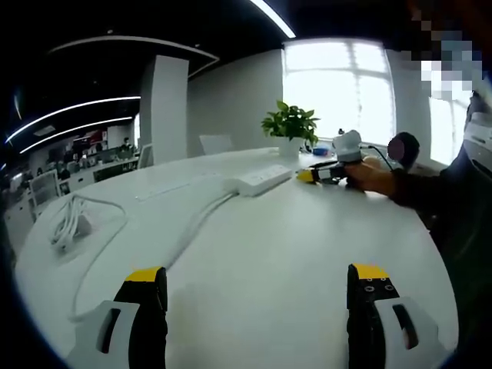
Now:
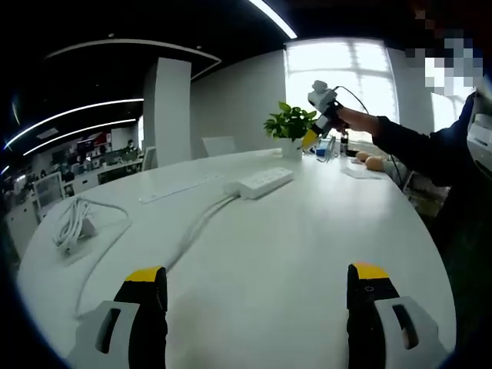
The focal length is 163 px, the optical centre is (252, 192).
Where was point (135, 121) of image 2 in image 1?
[131, 118]
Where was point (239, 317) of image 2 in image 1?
[242, 315]
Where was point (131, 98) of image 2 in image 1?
[128, 96]
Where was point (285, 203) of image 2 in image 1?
[284, 200]
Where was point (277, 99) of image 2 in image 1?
[274, 98]
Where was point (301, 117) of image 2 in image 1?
[299, 116]
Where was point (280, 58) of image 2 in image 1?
[278, 57]
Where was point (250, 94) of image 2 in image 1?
[247, 92]
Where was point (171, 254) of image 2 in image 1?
[170, 251]
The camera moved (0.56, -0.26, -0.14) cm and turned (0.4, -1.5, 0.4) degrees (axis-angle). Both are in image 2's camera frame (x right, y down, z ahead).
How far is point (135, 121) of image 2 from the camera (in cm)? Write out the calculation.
In image 1: (131, 118)
Lens distortion: too large to triangulate
Depth ≈ 407.7 cm
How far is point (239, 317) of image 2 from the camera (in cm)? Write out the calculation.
In image 1: (242, 315)
Lens distortion: too large to triangulate
Depth ≈ 9.7 cm
